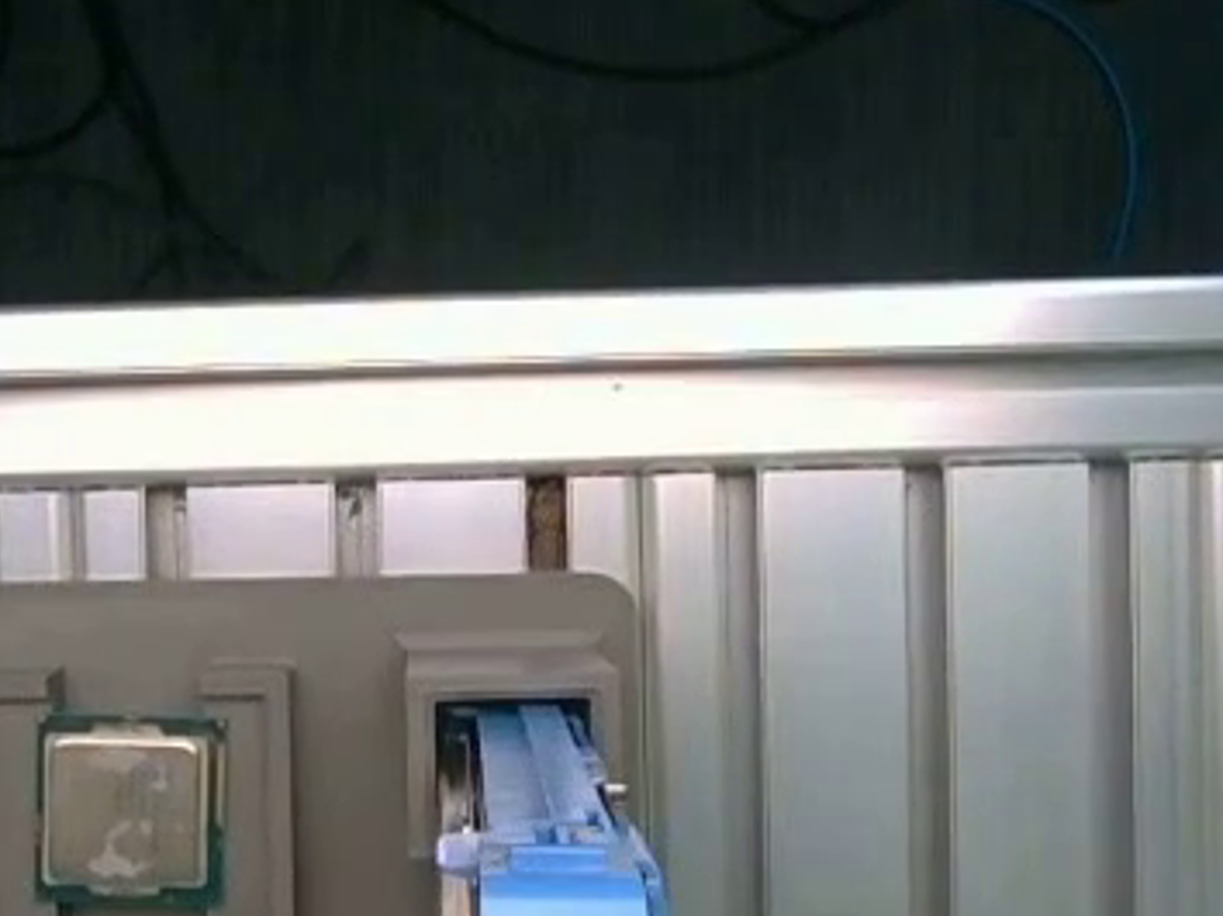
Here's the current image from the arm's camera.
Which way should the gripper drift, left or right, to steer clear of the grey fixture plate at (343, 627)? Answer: Right.
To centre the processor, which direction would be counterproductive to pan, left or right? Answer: Right.
